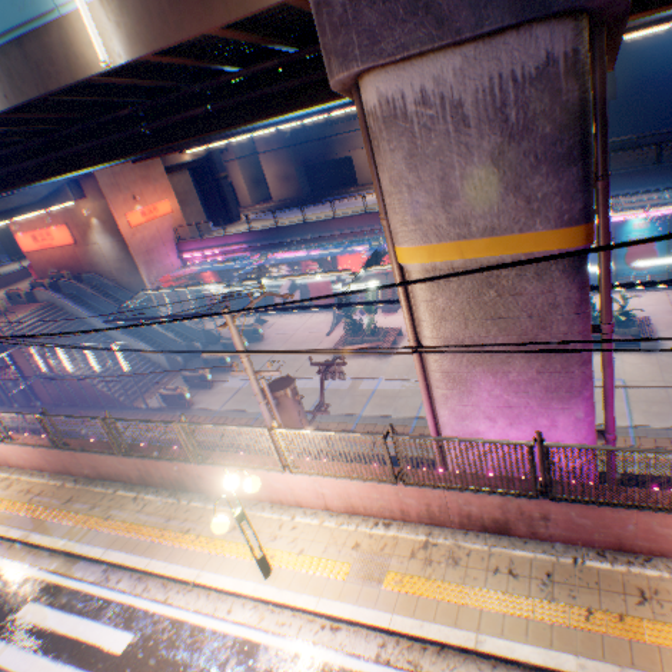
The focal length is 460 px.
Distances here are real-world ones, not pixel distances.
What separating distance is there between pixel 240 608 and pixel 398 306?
2605 cm

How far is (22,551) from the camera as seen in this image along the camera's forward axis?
39.7ft

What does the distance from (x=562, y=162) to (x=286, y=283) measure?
103 feet

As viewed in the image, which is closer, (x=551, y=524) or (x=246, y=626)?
(x=551, y=524)

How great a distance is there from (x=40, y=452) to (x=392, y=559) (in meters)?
11.0

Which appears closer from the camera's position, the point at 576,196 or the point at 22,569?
the point at 576,196

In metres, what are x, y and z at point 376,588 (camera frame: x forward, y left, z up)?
(8.11, -0.75, -4.37)

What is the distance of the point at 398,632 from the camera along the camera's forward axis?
24.4 ft

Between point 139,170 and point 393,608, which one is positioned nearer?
point 393,608

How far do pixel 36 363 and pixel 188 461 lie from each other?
90.6ft

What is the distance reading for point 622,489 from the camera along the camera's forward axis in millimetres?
7124

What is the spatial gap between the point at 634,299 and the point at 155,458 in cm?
2635

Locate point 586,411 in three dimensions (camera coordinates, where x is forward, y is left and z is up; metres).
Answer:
(8.15, -4.67, -1.38)

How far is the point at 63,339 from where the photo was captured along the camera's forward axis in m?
33.3

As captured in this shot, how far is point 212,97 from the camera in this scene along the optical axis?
1264 cm

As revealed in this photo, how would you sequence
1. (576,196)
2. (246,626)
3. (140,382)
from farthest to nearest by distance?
(140,382) → (246,626) → (576,196)

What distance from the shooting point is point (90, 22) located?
29.8ft

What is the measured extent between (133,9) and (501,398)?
1010cm

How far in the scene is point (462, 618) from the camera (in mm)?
7216

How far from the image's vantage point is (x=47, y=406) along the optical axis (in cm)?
3469

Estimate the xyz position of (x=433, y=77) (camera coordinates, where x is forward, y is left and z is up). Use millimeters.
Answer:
(6399, -1445, 3765)

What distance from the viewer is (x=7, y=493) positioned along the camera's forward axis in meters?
14.2

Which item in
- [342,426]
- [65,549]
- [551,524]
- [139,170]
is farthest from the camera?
[139,170]
